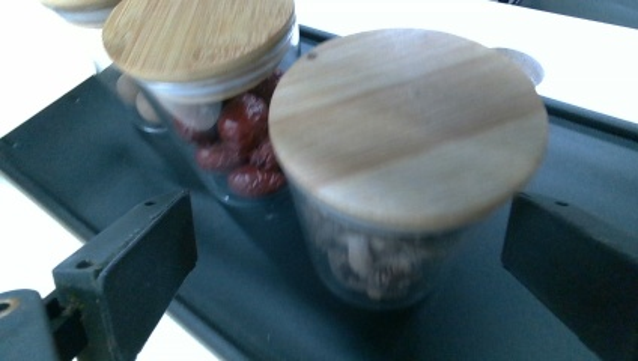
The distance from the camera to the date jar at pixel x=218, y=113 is 13cm.
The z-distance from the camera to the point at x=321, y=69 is 9cm.
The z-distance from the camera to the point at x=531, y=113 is 8cm.
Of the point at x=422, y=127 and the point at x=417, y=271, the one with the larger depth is the point at x=417, y=271.
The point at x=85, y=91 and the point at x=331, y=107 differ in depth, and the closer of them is the point at x=331, y=107.
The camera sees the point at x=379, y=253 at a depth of 10cm.
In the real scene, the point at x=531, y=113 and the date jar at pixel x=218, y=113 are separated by 11cm, point to point.
